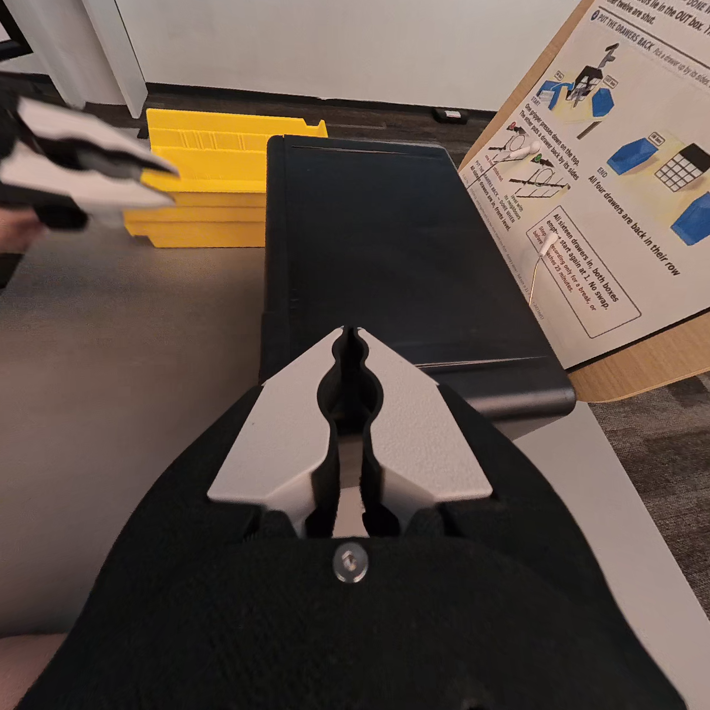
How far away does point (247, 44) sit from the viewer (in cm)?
206.4

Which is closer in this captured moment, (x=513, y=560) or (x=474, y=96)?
(x=513, y=560)

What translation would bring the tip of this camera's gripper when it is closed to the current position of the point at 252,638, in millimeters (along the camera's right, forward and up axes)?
(-13, -111, -53)

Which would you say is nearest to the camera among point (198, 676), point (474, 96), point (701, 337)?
point (198, 676)

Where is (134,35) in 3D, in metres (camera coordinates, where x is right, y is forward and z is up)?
(-1.448, 1.952, 2.093)

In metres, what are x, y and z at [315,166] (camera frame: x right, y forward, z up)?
(-0.031, 0.233, 0.148)

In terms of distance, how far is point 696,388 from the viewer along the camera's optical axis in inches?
53.48

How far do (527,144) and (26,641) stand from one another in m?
0.614

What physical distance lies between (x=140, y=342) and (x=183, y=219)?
0.182 metres

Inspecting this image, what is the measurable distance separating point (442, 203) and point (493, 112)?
11.354 feet

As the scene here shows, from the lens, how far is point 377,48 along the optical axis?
218.5 cm

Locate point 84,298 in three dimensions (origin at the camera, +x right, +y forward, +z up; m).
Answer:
(-0.361, 0.398, 0.076)

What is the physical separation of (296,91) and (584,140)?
2.853 m

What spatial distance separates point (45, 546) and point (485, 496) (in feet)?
1.271

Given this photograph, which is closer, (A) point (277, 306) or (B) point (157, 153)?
(A) point (277, 306)

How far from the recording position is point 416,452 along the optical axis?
0.074 meters

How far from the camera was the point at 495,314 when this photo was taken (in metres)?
0.176

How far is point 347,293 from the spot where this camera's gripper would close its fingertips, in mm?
28

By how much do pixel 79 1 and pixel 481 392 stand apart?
2.981 meters

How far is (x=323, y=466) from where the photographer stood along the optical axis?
7.1cm

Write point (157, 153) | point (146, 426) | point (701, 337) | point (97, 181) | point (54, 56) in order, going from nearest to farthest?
point (701, 337) < point (97, 181) < point (146, 426) < point (157, 153) < point (54, 56)

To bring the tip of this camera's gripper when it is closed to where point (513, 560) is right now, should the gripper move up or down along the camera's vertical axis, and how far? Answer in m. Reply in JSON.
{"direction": "down", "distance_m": 0.050}

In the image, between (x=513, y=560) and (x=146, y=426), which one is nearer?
(x=513, y=560)

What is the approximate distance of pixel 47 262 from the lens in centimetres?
42.2

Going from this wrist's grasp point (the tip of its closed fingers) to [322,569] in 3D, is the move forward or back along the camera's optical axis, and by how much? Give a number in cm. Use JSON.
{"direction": "back", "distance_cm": 10.4}

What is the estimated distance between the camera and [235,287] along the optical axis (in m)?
0.438

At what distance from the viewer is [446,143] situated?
2.353 m
